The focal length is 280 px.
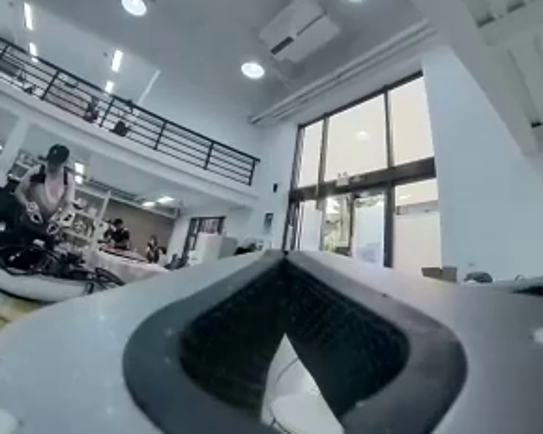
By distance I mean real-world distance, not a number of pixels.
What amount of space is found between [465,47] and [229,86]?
6.313 metres

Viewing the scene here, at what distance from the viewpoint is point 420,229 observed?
13.207 ft

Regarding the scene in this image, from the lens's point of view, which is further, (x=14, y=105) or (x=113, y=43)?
(x=113, y=43)

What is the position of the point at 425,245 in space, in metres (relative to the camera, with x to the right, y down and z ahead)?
(2.178, 0.517, 3.913)

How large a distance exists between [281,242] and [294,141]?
2346mm

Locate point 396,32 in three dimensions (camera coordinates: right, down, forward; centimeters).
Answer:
(244.3, -334.8, 428.3)

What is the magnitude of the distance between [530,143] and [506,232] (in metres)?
1.033

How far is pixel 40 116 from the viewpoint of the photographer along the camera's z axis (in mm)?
4296

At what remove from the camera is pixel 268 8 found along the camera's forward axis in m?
4.619

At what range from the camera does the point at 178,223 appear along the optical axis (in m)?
8.351

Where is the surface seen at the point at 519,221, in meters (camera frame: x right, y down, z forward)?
(2.715, 0.261, 2.646)

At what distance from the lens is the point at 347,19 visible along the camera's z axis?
455.3 cm

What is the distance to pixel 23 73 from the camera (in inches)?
168.67

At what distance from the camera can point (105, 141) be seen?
507.6 centimetres

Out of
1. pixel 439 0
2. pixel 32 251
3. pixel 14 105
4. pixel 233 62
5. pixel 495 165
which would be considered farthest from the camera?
pixel 233 62

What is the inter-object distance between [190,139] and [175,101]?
113.3 cm

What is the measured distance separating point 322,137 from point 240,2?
346.3cm

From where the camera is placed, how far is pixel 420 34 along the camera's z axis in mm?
3770

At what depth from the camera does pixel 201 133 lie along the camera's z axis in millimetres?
6681

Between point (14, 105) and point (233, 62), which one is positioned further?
point (233, 62)

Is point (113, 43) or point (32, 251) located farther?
point (113, 43)

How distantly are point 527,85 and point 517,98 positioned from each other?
157mm

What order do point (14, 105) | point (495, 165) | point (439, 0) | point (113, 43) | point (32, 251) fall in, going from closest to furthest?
point (32, 251), point (439, 0), point (495, 165), point (14, 105), point (113, 43)
